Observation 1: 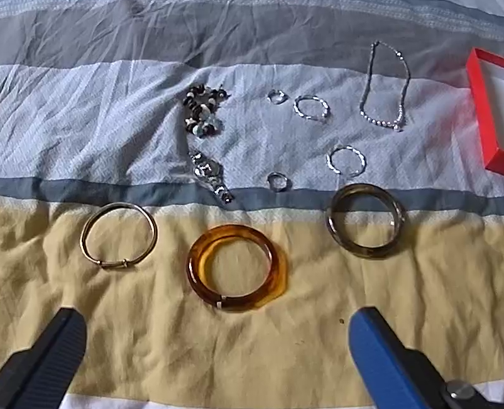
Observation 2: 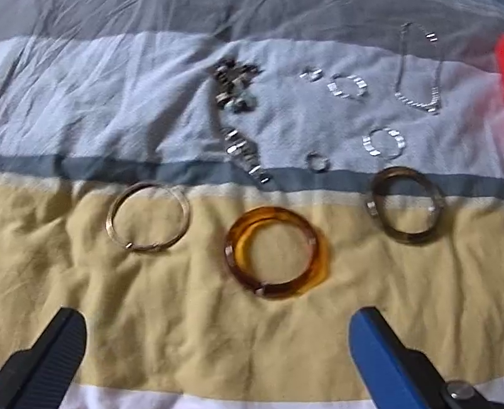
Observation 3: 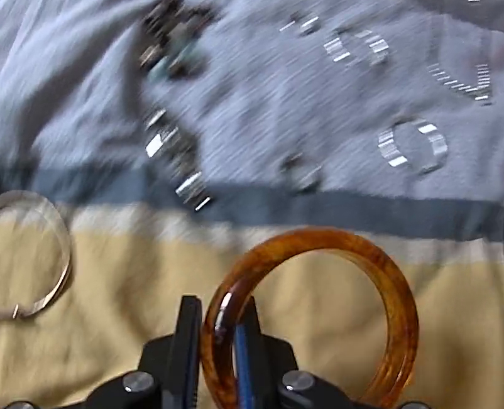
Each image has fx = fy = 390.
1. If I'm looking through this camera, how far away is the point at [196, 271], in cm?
17.2 cm
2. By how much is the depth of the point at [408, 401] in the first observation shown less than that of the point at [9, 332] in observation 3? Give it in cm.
7.3 cm
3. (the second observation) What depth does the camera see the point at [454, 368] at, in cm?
25.6 cm
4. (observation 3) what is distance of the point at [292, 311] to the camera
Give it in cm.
17.0 cm
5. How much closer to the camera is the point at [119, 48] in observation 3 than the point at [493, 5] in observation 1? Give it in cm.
41.8 cm
